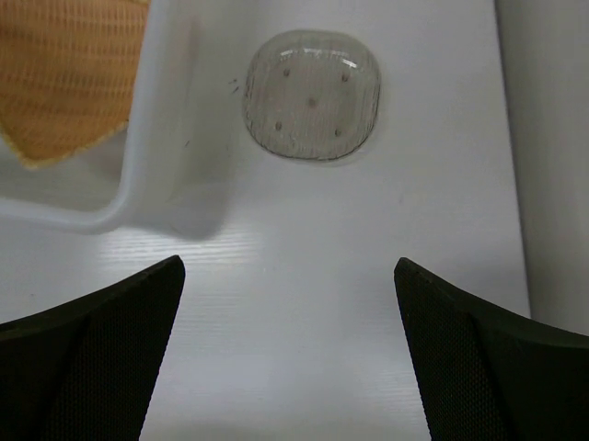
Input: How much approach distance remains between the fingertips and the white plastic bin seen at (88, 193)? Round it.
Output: About 20 cm along the axis.
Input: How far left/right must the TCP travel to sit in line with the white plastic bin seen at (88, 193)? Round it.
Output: Just about 24 cm to the left.
